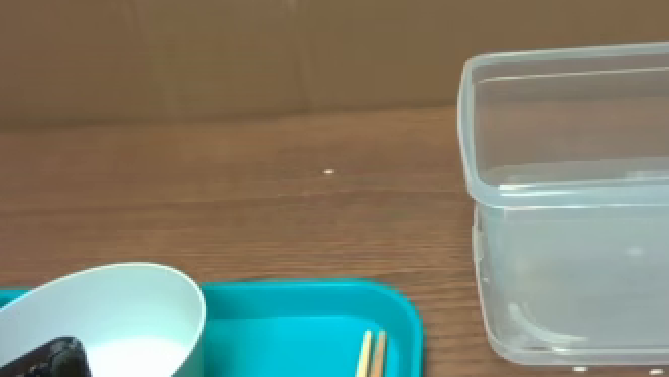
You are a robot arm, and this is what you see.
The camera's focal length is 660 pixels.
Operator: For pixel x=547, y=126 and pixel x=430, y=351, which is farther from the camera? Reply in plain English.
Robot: Pixel x=547, y=126 is farther.
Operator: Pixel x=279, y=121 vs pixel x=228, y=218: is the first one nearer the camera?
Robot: No
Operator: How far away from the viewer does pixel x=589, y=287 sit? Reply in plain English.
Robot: I'd estimate 36.2 cm.
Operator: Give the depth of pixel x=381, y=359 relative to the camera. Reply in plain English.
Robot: Around 34.9 cm.
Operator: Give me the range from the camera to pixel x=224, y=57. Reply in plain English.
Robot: About 64.3 cm.
